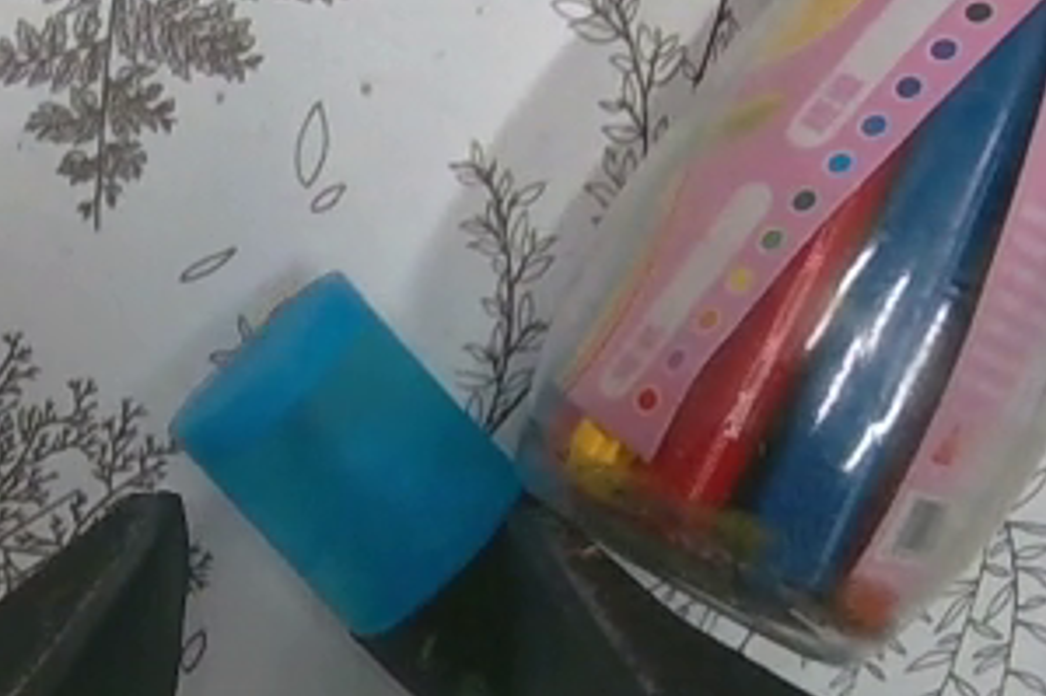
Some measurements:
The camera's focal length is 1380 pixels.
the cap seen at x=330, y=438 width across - 3.4 cm
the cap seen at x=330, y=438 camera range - 14.7 cm
